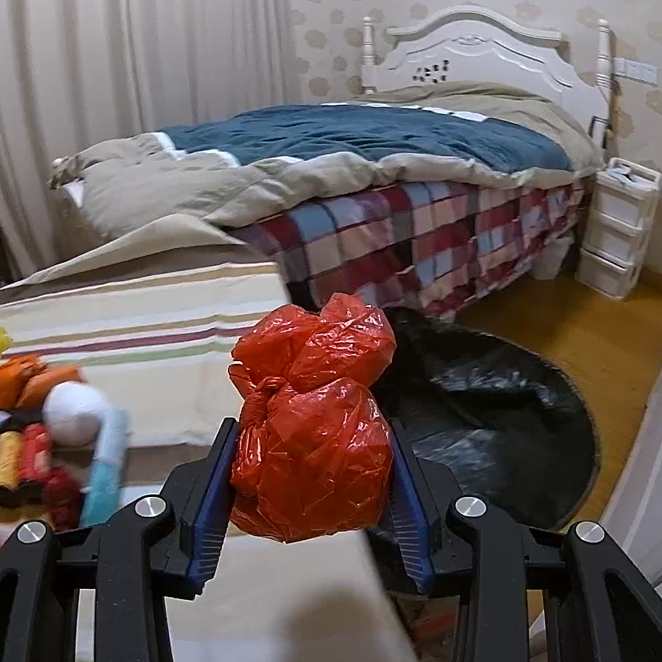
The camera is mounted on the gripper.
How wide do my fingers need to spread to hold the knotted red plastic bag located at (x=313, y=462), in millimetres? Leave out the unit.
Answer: 39
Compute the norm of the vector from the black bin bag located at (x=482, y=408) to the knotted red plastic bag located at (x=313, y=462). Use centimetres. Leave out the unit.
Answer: 37.3
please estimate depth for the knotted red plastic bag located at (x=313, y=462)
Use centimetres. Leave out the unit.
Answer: 9.5
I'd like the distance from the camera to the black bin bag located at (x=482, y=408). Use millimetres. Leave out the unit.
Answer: 414
